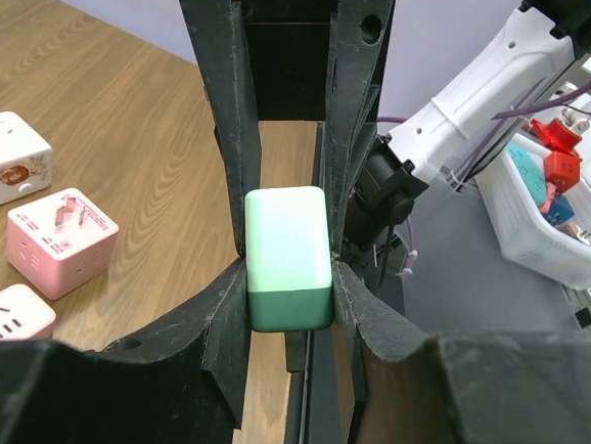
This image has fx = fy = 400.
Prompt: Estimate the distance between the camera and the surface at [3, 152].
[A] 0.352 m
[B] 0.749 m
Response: A

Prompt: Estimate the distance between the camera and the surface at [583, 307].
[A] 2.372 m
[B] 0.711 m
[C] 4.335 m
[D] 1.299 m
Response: B

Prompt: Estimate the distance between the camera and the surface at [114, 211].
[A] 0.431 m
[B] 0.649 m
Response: A

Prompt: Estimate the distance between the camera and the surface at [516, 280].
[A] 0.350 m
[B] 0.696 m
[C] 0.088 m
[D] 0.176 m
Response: B

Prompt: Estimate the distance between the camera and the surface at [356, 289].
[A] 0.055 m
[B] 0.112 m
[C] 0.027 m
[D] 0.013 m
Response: B

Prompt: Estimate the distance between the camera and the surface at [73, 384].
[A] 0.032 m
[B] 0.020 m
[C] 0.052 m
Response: A

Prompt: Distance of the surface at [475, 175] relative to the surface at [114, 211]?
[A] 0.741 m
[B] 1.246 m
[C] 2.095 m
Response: A

